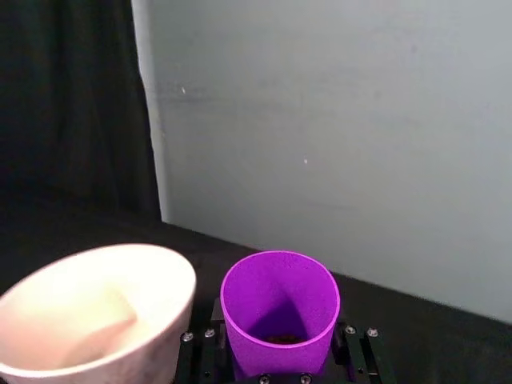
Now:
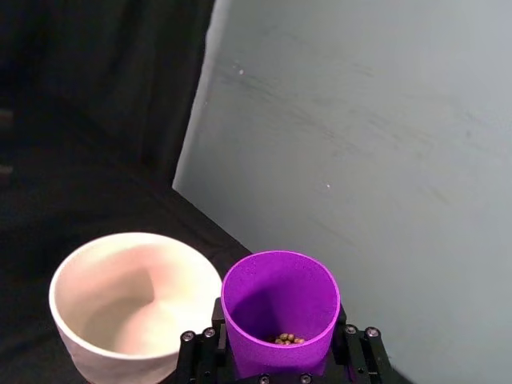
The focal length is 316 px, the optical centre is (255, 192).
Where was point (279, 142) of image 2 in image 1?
[244, 140]
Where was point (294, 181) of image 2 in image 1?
[272, 171]
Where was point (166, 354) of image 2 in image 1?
[129, 351]
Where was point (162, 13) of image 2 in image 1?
[88, 64]
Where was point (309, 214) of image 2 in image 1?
[300, 197]
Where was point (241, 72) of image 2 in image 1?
[183, 91]
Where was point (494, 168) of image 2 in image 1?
[453, 71]
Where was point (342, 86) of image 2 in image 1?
[278, 61]
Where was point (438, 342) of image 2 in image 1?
[481, 271]
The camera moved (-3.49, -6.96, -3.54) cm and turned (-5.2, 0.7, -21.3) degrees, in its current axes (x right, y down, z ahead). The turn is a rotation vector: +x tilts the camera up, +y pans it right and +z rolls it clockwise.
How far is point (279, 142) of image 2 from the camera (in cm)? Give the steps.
Match in image 1: (244, 140)
Lens distortion: small
With the camera's turn undone = (244, 140) rotated by (5.2, -0.7, 21.3) degrees = (265, 109)
Parallax in y = 109 - 142 = -33 px
Pixels from centre = 109 - 192 = -83 px
Depth = (focal length × move down - pixels from centre × move ahead) / parallax = (316 × (-6.96) - (-83) × (-3.54)) / (-33) = (-2199.36 - 293.82) / (-33) = -2493.18 / (-33) = 75.6 cm
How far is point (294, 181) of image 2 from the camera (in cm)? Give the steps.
Match in image 1: (272, 171)
Lens distortion: small
With the camera's turn undone = (272, 171) rotated by (5.2, -0.7, 21.3) degrees = (280, 150)
Parallax in y = 150 - 181 = -31 px
Pixels from centre = 150 - 192 = -42 px
Depth = (focal length × move down - pixels from centre × move ahead) / parallax = (316 × (-6.96) - (-42) × (-3.54)) / (-31) = (-2199.36 - 148.68) / (-31) = -2348.04 / (-31) = 75.7 cm
